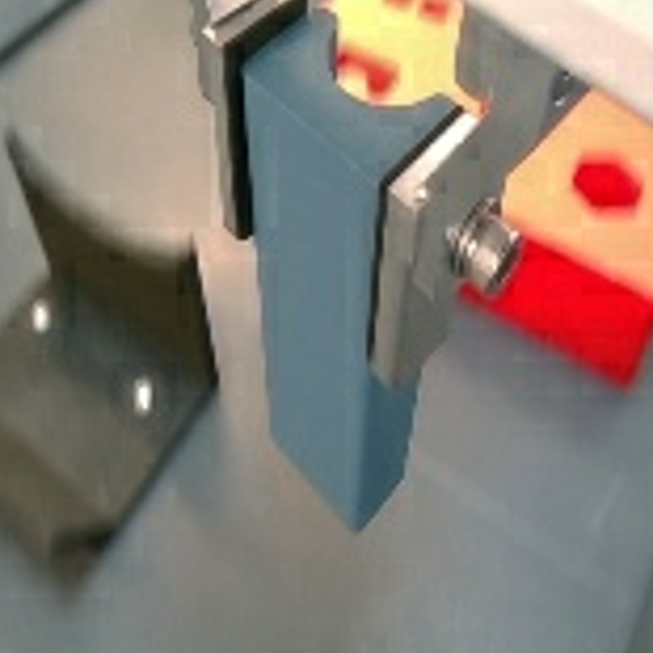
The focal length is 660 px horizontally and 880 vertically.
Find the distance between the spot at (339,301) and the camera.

13.6 centimetres

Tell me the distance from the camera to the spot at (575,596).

27.7 centimetres

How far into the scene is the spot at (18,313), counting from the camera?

35.5 centimetres

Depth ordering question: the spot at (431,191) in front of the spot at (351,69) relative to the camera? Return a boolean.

true

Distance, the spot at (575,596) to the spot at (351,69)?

24.3 centimetres

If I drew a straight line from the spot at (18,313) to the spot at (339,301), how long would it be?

27.8 centimetres

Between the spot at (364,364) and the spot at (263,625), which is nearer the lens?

the spot at (364,364)

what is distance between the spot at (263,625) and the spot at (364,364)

16.4 centimetres

